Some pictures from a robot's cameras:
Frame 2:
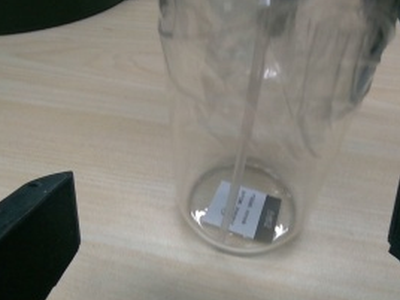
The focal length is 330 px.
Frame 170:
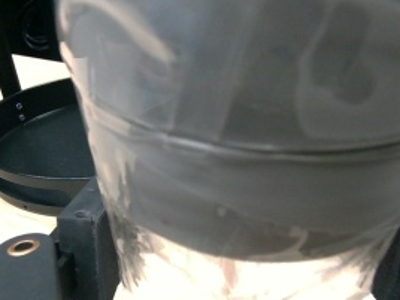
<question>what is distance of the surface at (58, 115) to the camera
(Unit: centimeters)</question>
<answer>43.7</answer>
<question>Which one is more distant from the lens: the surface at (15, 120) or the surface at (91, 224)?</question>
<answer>surface at (15, 120)</answer>
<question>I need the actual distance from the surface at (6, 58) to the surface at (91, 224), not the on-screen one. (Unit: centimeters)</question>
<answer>37.9</answer>
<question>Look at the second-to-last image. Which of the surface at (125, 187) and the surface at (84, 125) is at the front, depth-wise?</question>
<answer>surface at (125, 187)</answer>
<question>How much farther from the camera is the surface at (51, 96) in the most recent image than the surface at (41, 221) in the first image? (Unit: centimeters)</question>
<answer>36.6</answer>
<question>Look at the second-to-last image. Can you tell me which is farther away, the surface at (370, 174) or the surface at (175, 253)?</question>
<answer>surface at (370, 174)</answer>
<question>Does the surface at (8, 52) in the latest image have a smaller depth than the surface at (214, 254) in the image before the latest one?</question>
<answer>no</answer>
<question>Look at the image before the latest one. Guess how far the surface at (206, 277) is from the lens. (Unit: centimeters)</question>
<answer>12.5</answer>
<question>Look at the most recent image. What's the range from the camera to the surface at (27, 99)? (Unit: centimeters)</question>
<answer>40.8</answer>
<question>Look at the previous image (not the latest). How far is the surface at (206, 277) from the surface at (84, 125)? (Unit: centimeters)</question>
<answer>11.4</answer>
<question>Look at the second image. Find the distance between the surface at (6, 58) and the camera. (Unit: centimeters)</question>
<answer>37.2</answer>
